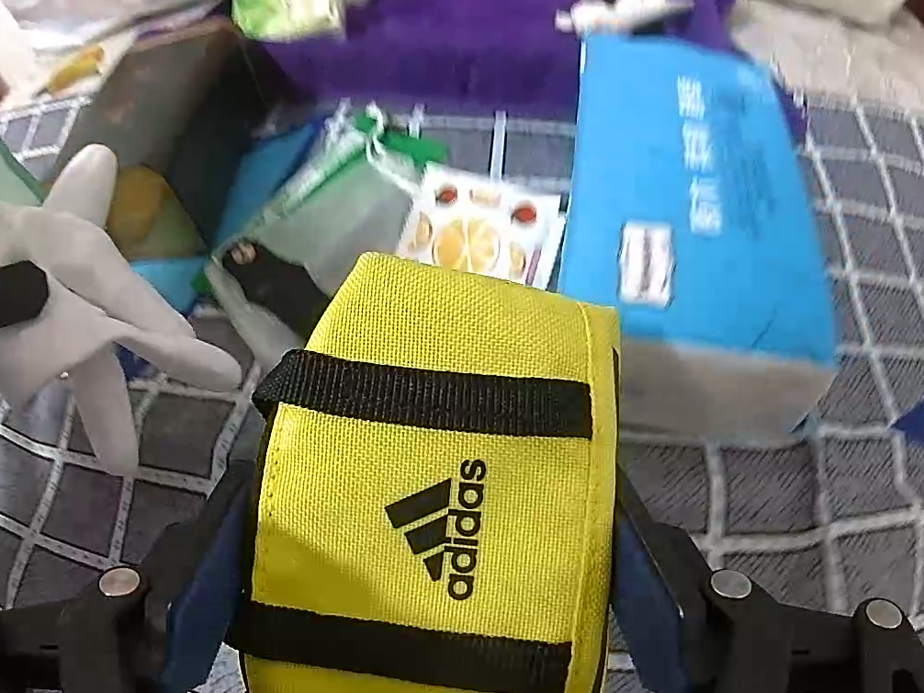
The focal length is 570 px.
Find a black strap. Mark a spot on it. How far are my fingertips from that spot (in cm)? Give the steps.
Where the fingertips would meet: pixel (430, 480), depth ≈ 12.9 cm
Black strap: pixel (497, 405), depth ≈ 10.1 cm
Ahead = object depth - fingertip depth = 10.1 - 12.9 = -2.8 cm
Right of the fingertips ≈ 1.2 cm
Down from the fingertips ≈ -2.2 cm
Straight-line distance = √(ahead² + right² + down²) = √((-2.8)² + 1.2² + (-2.2)²) = 3.8 cm
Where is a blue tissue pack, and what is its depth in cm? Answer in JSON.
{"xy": [691, 227], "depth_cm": 15.3}
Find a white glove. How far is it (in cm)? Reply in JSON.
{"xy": [99, 301], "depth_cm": 16.0}
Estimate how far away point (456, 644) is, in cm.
8.4
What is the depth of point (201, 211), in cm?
24.3
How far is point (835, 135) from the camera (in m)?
0.237
